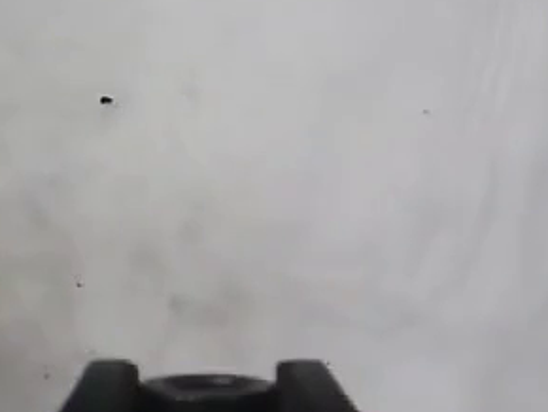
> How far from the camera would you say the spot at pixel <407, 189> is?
~29.0 cm
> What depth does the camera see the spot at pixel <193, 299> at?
~28.1 cm
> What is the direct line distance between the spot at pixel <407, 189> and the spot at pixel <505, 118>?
~4.0 cm
